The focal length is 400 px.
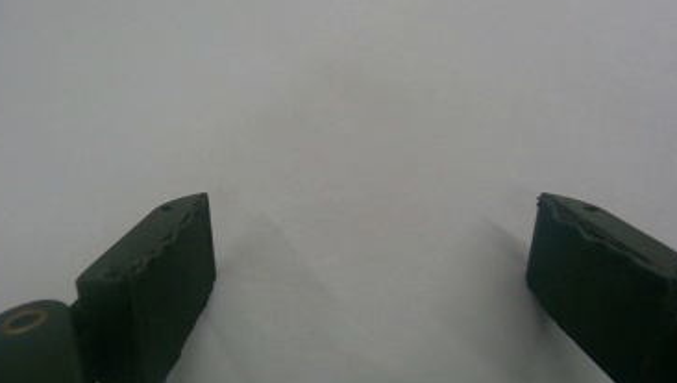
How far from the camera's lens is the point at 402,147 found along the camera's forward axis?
0.12 m

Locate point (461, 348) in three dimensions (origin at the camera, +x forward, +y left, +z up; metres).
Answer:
(0.094, -0.029, -0.037)

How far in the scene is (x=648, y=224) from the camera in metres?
0.11

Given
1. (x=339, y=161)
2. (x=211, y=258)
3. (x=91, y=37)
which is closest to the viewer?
(x=211, y=258)

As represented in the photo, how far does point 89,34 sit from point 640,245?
0.17 meters

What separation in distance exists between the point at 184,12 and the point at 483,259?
0.445ft

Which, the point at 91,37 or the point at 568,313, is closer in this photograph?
the point at 568,313

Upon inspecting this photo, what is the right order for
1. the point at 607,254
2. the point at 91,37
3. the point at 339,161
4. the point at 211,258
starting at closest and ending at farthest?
the point at 607,254 → the point at 211,258 → the point at 339,161 → the point at 91,37

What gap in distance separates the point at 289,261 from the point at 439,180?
0.05 m

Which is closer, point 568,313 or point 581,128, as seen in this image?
point 568,313

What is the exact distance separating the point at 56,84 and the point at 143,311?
0.364ft

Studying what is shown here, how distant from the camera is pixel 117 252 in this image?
0.06m

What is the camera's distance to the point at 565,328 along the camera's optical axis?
79 millimetres

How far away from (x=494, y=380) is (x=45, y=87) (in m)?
0.16

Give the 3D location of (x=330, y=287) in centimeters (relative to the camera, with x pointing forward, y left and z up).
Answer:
(10.1, 0.2, -2.4)

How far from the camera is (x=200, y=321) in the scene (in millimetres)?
97

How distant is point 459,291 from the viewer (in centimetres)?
10.0

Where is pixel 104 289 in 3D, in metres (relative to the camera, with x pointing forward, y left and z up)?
(0.056, 0.033, -0.014)

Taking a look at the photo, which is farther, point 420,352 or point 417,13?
point 417,13

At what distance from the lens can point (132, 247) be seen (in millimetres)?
65

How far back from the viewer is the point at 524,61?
0.450 ft

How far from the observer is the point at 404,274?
102mm

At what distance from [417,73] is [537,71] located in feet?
0.13
